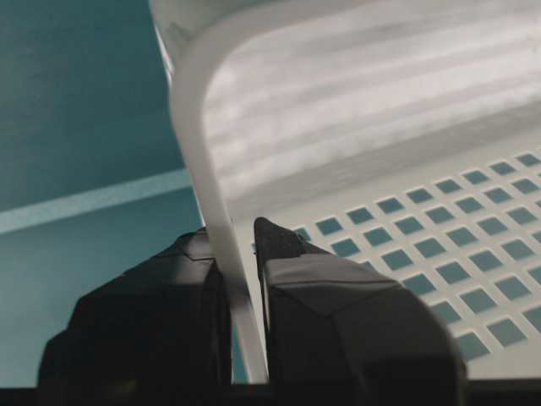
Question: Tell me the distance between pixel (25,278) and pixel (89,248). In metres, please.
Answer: Approx. 0.043 m

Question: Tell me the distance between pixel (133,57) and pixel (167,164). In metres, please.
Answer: Approx. 0.067 m

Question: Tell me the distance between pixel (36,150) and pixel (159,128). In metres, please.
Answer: Approx. 0.070 m

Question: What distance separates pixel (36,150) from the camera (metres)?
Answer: Approx. 0.304 m

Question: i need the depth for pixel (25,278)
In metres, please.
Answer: Approx. 0.334 m

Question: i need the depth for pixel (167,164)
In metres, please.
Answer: Approx. 0.333 m

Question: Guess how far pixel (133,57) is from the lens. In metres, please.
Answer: Approx. 0.302 m

